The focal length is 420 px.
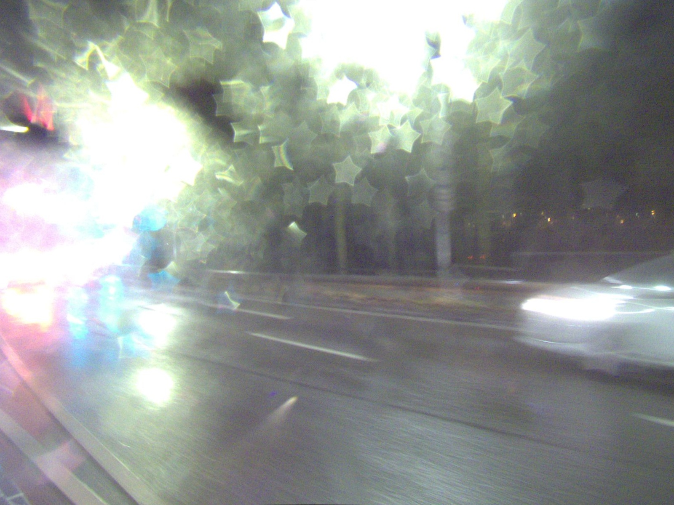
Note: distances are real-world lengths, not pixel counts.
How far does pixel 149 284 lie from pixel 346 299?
46.9 feet

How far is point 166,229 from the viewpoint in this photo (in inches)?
1286

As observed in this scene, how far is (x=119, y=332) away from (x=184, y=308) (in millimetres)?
31062

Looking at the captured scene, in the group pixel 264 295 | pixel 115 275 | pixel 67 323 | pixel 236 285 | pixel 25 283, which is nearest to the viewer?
pixel 67 323

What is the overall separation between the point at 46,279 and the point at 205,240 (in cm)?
1009

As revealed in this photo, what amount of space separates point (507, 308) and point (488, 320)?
57 centimetres

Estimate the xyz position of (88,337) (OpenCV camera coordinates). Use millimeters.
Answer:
(-22235, 7405, 36471)

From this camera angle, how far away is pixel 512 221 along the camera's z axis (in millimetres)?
13120

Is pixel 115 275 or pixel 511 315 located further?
pixel 115 275

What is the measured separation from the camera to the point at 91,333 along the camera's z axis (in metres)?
37.0

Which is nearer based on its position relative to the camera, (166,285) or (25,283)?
(166,285)

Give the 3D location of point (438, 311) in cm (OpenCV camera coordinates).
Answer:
(222, 125, 934)

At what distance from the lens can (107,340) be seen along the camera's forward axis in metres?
37.3

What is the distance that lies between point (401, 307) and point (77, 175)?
3672 cm

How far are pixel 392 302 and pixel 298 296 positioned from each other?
3.41m

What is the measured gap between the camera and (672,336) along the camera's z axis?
453 cm

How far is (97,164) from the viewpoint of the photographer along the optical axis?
29.9 meters

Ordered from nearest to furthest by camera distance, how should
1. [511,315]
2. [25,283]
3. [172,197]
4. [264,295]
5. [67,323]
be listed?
[511,315] → [67,323] → [264,295] → [25,283] → [172,197]

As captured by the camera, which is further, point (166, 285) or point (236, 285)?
point (166, 285)

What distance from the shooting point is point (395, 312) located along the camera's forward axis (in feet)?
32.5

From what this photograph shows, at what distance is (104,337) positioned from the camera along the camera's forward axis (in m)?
37.3

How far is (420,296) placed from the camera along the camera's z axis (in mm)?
10424

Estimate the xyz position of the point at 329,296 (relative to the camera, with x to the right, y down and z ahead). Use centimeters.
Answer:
(-22, 120, 1187)
